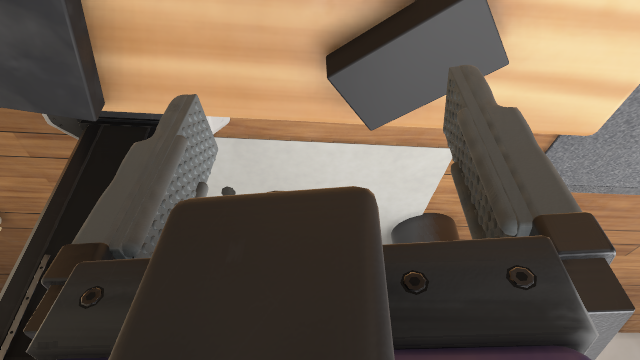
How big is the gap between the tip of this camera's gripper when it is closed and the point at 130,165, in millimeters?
73

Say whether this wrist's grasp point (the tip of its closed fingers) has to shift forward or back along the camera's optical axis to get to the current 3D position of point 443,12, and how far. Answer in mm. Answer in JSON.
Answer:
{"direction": "forward", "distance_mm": 83}

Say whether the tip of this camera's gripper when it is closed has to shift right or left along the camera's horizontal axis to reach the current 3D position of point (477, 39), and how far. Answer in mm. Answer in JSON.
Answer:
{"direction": "right", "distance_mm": 101}

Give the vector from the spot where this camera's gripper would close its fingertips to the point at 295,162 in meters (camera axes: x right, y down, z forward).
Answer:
(-0.096, -0.040, 1.355)

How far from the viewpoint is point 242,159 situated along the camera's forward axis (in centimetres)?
149.0

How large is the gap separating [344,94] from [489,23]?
0.340ft

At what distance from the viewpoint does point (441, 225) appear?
1787 millimetres

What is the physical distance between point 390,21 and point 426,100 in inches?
2.51

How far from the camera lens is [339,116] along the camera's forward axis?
1.114 feet

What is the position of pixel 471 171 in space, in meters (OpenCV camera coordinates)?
(0.046, -0.003, 0.120)

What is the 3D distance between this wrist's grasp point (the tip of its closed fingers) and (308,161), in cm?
135.4

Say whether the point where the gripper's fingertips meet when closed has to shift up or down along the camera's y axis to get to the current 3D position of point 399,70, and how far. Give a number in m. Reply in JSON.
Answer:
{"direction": "up", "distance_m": 0.048}

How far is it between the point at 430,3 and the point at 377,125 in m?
0.096

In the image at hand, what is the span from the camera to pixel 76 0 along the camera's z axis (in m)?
0.248

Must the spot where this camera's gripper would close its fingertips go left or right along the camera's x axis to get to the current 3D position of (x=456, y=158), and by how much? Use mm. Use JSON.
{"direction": "right", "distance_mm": 47}

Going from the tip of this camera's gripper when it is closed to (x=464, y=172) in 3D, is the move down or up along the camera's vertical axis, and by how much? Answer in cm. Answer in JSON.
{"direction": "down", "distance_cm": 2.5}

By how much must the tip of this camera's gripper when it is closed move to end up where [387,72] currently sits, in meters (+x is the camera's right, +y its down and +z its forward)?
(0.046, -0.047, 0.116)

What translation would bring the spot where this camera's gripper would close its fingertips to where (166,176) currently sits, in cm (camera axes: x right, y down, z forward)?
(-4.8, 2.6, -3.7)

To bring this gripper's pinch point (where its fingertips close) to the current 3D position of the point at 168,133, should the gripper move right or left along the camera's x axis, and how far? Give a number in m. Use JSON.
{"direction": "left", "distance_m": 0.053}

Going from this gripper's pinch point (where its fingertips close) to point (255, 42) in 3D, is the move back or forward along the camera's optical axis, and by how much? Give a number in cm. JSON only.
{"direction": "forward", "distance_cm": 12.6}
